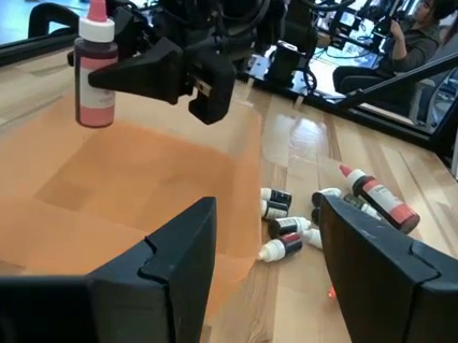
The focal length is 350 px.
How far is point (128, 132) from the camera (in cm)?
41.8
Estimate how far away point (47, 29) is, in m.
0.620
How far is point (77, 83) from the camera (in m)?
0.298
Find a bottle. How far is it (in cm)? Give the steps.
Pixel: (94, 45)
Edges: (74, 57), (117, 57)
Span in pixels = 117 − 74 = 43 px
Actual span ≈ 3.4 cm
Depth = focal length × actual span ÷ span in pixels = 350 × 3.4 ÷ 43 = 27.7 cm
